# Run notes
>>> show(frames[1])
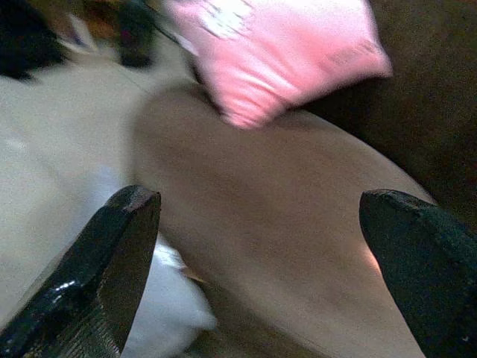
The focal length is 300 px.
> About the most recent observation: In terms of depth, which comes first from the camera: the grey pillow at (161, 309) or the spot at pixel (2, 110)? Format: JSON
{"value": "grey pillow at (161, 309)"}
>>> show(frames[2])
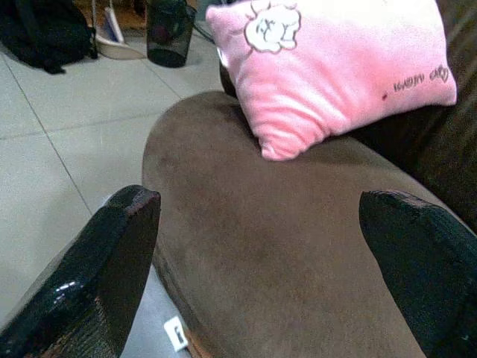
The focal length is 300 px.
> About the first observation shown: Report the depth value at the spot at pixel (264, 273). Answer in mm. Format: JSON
{"value_mm": 364}
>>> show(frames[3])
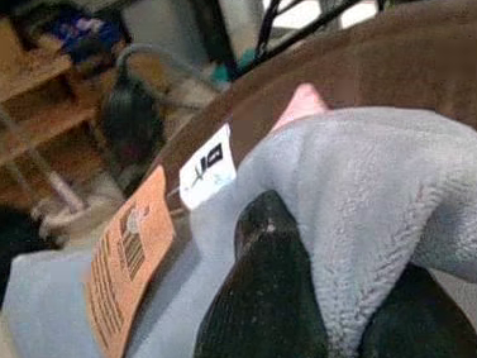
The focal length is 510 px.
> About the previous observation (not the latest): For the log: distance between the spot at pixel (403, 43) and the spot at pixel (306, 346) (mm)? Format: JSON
{"value_mm": 434}
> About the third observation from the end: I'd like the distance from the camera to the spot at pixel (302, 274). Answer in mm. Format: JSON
{"value_mm": 366}
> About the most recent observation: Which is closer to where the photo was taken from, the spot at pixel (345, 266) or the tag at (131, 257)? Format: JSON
{"value": "spot at pixel (345, 266)"}
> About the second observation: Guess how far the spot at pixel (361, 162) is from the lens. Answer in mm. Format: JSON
{"value_mm": 540}
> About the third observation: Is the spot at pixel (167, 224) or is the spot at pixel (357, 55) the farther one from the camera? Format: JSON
{"value": "spot at pixel (357, 55)"}
